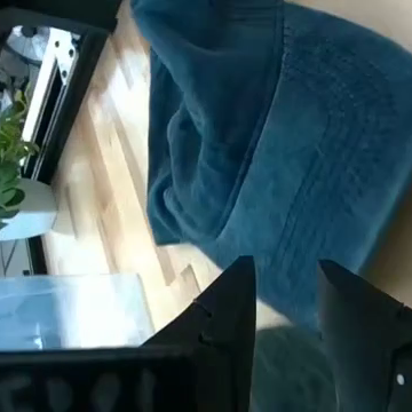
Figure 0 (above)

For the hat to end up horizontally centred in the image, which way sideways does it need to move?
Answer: left
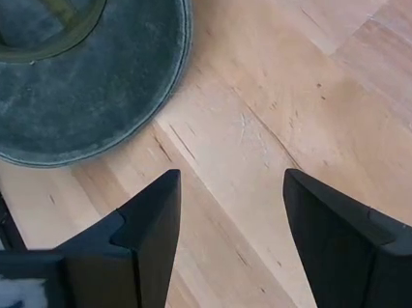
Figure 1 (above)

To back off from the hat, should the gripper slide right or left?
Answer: right
